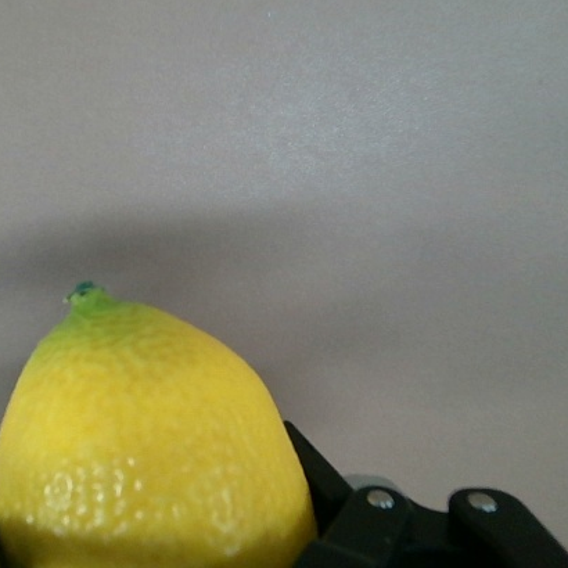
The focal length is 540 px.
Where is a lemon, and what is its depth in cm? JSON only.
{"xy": [146, 456], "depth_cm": 9.0}
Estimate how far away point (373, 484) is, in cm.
11.3
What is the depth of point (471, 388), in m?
0.253
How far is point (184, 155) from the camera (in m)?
0.246
